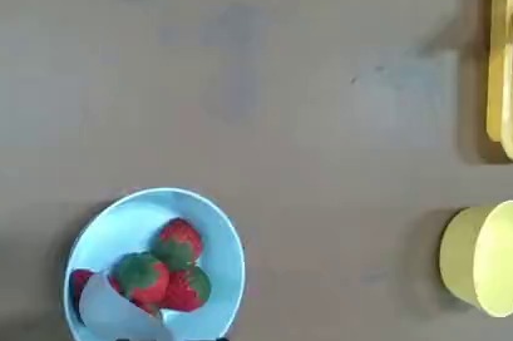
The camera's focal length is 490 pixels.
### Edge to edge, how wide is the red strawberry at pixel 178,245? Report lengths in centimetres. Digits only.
2.9

